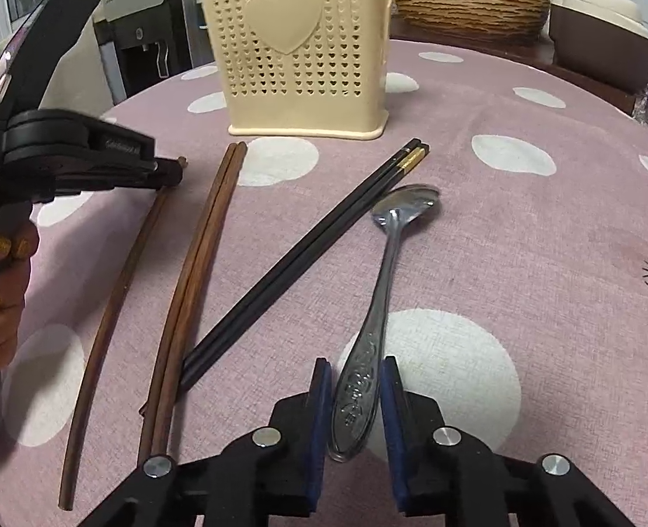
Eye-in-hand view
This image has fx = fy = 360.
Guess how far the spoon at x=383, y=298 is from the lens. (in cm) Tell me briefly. 15.0 cm, roughly.
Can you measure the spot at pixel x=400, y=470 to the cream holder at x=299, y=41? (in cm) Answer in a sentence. The distance is about 25.2 cm.
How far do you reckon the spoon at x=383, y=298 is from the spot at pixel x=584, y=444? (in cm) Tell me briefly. Somewhere around 10.3 cm.
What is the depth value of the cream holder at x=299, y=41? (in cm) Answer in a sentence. The depth is 21.7 cm.
